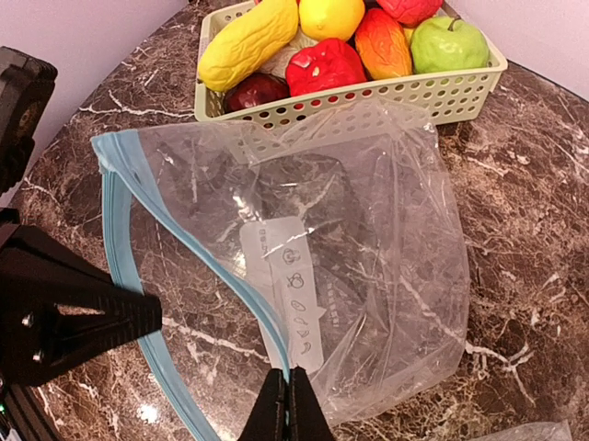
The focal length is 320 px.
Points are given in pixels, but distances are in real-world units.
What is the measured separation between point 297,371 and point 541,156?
347mm

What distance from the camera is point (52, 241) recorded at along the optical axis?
0.393ft

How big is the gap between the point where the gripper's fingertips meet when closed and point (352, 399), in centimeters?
15.8

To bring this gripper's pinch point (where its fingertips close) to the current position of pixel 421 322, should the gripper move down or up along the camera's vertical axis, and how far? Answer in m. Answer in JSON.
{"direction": "down", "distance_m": 0.030}

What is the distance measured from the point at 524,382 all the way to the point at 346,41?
0.352 metres

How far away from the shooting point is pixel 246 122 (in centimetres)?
26.0

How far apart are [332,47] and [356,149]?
103 mm

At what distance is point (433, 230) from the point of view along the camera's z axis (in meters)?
0.258

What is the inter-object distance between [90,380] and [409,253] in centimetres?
34.3

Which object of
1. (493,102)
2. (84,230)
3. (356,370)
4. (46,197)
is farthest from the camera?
(46,197)

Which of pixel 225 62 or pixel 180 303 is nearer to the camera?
pixel 225 62

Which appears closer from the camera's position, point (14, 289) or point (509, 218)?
point (14, 289)

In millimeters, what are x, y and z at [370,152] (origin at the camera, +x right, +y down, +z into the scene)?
(83, -67, 297)

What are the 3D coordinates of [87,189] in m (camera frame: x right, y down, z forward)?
(-0.267, -0.042, 0.367)

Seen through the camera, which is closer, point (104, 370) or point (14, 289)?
point (14, 289)

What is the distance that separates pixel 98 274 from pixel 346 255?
0.642ft

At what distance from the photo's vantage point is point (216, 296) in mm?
274

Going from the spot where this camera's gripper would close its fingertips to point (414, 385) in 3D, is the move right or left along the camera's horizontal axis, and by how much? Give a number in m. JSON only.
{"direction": "right", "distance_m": 0.101}

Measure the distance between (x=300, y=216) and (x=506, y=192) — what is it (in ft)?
0.678

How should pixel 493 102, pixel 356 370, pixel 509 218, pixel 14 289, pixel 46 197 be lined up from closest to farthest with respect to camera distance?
pixel 14 289 < pixel 356 370 < pixel 509 218 < pixel 493 102 < pixel 46 197

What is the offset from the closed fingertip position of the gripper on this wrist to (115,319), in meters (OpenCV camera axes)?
(-0.078, -0.007, 0.031)

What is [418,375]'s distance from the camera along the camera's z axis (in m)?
0.215

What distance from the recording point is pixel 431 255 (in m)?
0.251

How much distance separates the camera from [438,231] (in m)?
0.257

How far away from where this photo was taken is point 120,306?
122 millimetres

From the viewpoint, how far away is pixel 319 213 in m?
0.284

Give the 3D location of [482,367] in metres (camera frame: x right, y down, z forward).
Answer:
(0.160, 0.119, 0.204)
